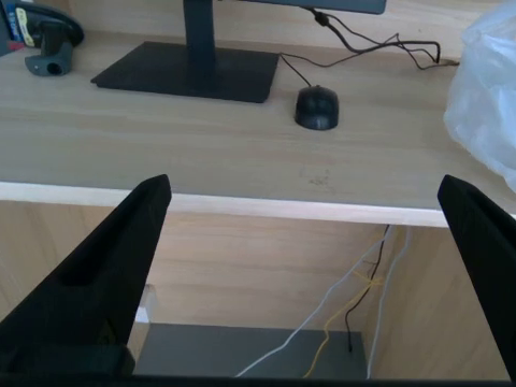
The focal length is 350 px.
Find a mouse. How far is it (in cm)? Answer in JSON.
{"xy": [316, 117], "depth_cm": 41.3}
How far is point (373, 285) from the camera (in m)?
1.04
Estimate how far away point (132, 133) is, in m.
0.38
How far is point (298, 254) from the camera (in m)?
1.02
